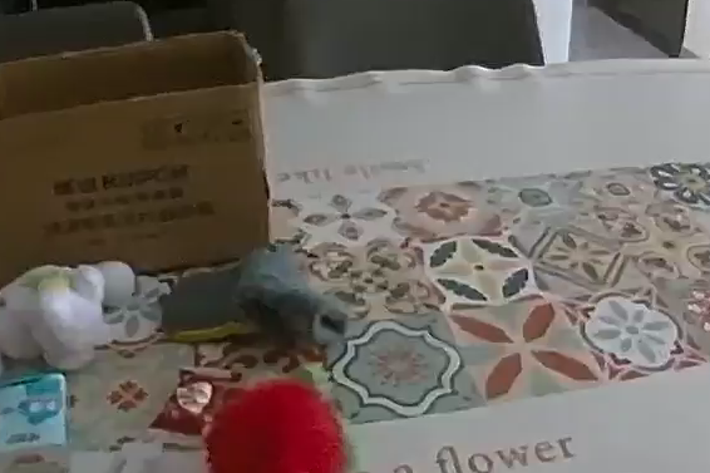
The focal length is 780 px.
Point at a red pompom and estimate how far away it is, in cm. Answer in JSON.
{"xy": [271, 438], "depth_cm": 40.7}
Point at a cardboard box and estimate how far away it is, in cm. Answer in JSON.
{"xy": [132, 149], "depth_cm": 55.9}
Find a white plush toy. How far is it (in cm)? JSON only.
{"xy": [48, 319], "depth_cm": 49.7}
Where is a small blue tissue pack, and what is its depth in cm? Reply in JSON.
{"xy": [28, 443], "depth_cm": 44.3}
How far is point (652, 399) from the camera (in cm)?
46.4
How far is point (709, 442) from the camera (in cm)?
42.7
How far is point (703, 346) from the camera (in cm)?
50.1
